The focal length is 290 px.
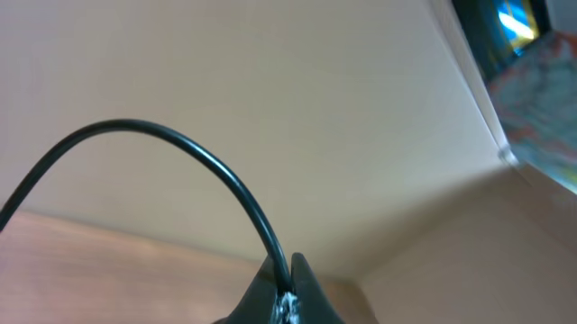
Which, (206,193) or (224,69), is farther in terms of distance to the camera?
(206,193)

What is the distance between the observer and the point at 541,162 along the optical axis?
7.018 feet

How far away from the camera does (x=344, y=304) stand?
1041 millimetres

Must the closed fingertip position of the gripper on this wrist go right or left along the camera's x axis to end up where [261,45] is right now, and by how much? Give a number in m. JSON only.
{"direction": "left", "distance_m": 0.044}

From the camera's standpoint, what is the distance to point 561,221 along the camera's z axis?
2.828ft

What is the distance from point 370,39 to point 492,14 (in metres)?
2.503

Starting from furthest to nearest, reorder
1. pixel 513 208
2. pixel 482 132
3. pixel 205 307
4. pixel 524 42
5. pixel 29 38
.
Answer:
pixel 524 42 > pixel 513 208 > pixel 482 132 > pixel 205 307 > pixel 29 38

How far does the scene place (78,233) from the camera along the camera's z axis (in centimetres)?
56.8

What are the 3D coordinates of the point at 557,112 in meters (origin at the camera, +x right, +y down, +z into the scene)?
(2.021, -0.376, 2.178)

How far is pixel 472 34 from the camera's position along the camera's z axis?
2.351 metres

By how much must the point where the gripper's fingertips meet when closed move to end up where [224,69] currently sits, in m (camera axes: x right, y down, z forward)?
(-0.105, -0.187, 0.386)

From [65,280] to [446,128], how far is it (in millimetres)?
888

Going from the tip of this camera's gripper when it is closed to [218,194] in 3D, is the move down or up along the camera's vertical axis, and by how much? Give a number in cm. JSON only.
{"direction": "down", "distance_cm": 3.9}

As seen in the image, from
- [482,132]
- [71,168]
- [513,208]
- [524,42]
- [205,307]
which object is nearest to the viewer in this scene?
[71,168]

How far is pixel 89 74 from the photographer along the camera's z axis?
0.422 m

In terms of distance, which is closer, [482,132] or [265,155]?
[265,155]

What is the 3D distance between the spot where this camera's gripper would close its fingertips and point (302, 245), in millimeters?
844

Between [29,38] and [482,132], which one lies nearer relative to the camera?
[29,38]

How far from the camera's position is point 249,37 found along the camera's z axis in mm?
460

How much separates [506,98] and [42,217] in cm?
306.3

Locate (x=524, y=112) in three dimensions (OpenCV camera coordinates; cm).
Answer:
(189.8, -41.1, 233.5)

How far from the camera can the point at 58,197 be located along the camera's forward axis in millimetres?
537

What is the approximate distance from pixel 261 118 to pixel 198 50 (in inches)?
6.65

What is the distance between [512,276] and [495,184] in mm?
300

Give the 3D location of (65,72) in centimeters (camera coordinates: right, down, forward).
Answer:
(-31.8, -12.9, 41.1)

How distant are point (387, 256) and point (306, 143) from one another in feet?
2.434

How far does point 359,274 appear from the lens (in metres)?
1.185
